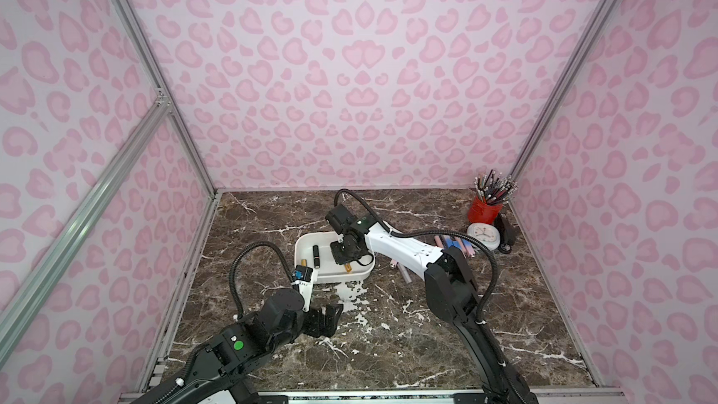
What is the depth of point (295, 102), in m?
1.004
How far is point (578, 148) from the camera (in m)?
0.921
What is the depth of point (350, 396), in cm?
78.2
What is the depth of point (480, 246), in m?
0.540
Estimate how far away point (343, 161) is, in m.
1.189
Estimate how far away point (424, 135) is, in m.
1.093
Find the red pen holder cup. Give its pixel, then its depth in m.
(479, 211), 1.061 m
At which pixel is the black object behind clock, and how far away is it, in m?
(508, 232), 1.042 m
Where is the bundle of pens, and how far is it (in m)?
(492, 188), 1.049 m
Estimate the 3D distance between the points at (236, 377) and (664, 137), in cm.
99.2
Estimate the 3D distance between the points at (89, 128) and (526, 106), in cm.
121.9
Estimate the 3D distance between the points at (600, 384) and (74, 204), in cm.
136.0
